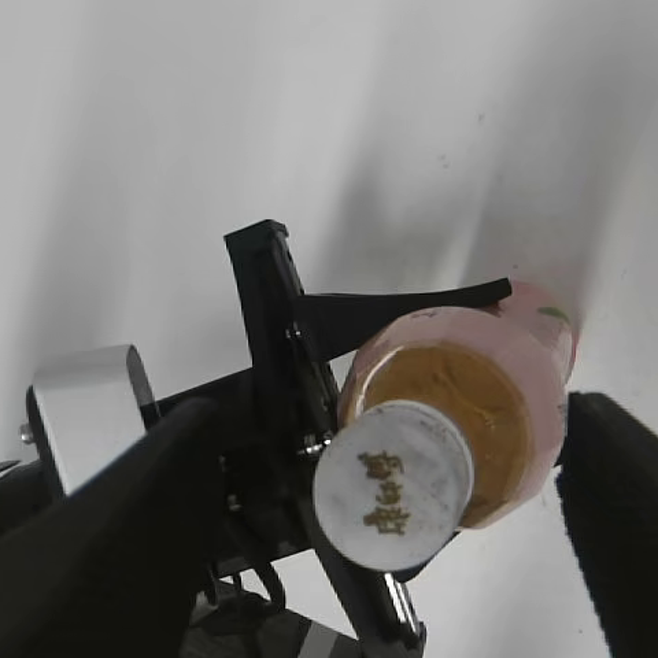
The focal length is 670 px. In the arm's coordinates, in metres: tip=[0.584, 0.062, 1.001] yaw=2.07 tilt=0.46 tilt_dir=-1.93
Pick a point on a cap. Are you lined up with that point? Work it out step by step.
Cap: pixel (391, 484)
Where the gripper would land: (407, 432)
Offset right in the image ≈ -0.003 m
Offset up in the image ≈ -0.010 m
Image right, in the arm's axes = (cos(yaw), sin(yaw)) = (cos(2.07), sin(2.07)) = (-0.479, 0.878)
Image up, in the arm's axes = (-sin(yaw), cos(yaw)) = (-0.878, -0.479)
Move = offset right · image right + offset up · image up = -0.003 · (-0.479, 0.878) + (-0.010) · (-0.878, -0.479) = (0.010, 0.002) m
Goal = tip + move = (0.584, 0.062) + (0.010, 0.002) = (0.594, 0.064) m
Distance to move = √(0.010² + 0.002²) = 0.010 m
Lined up (within 0.02 m)? 0.010 < 0.02, so yes
